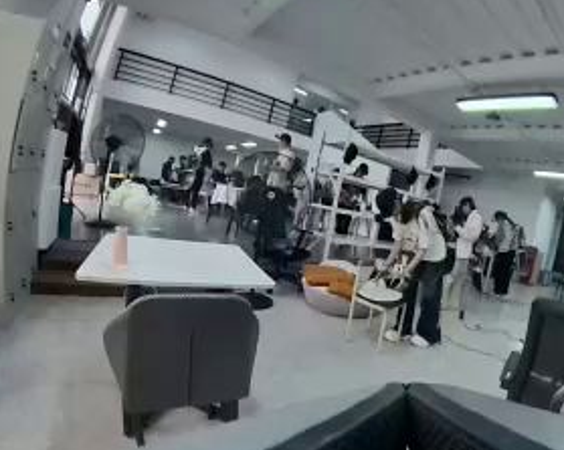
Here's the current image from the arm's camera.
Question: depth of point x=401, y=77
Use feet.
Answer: 11.6 ft

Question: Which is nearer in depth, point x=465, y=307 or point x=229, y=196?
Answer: point x=465, y=307

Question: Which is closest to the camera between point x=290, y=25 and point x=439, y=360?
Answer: point x=439, y=360

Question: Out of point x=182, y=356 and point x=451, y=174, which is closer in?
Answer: point x=182, y=356

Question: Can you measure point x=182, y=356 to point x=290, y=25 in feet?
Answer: 11.3 ft

